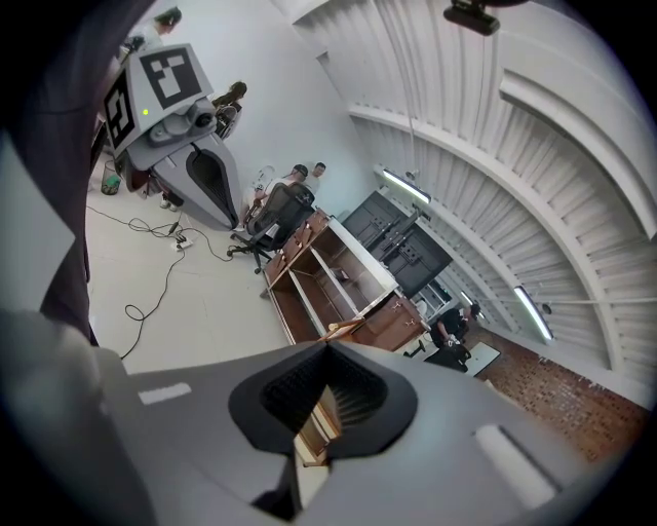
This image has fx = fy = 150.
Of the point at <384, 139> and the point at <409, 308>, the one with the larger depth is the point at <384, 139>.
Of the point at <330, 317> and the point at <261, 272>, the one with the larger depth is the point at <261, 272>.
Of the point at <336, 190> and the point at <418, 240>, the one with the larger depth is the point at <336, 190>.
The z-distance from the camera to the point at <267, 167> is 2.25 m.
